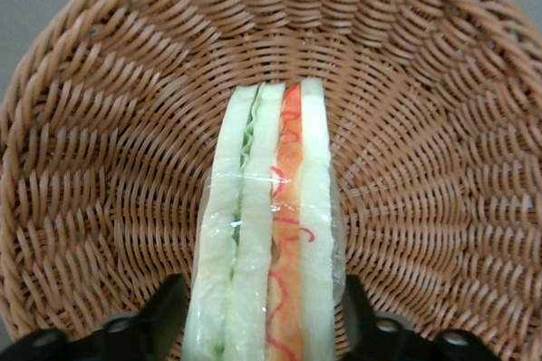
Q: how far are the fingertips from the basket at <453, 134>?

5.6in in a straight line.

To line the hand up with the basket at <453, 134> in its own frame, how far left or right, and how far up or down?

You'd move 4.3in right and 2.7in up.

